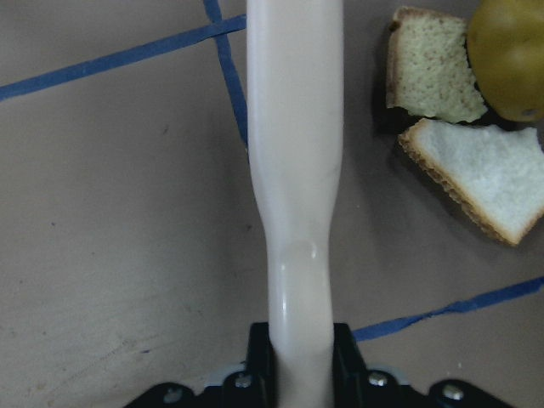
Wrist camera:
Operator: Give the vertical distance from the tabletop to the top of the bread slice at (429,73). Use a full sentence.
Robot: The top of the bread slice at (429,73) is 2.3 cm above the tabletop.
